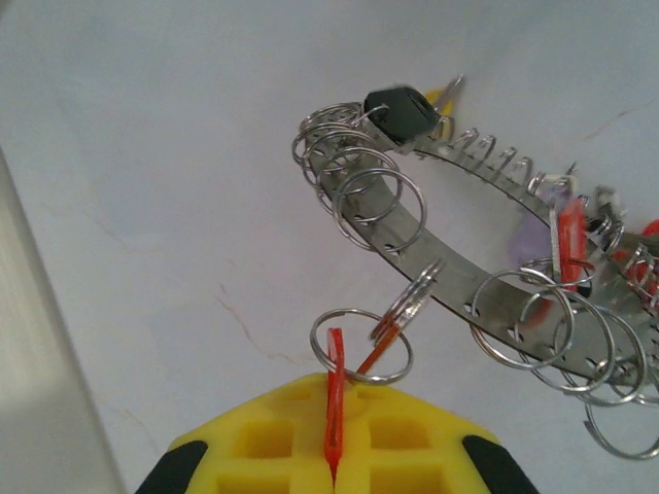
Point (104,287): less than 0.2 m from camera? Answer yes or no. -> No.
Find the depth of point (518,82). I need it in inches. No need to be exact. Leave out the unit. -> 9
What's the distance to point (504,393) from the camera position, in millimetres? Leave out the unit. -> 235
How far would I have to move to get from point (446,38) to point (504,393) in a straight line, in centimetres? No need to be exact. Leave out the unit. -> 21
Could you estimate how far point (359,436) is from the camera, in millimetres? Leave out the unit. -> 64
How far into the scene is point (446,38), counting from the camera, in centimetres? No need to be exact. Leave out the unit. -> 24
